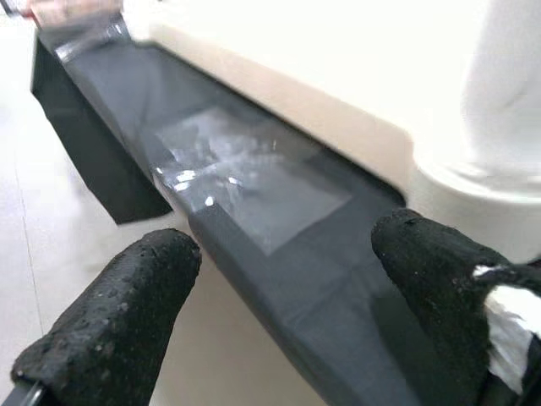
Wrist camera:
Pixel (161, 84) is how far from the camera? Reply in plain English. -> The distance between the lens and pixel (161, 84) is 300 mm.
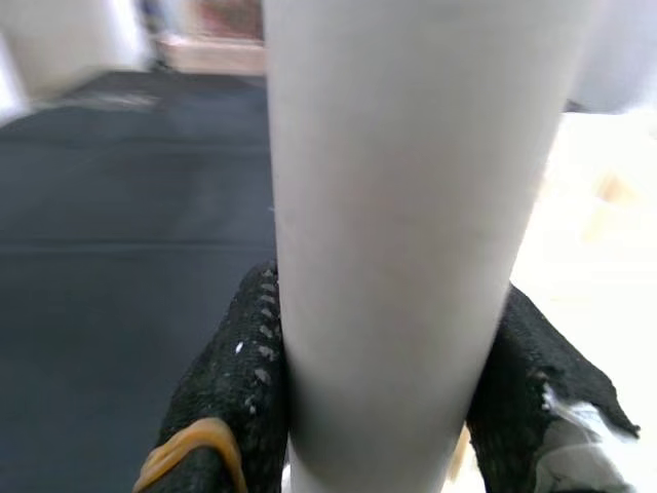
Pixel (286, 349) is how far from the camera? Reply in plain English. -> The distance between the lens and pixel (286, 349) is 66 mm.
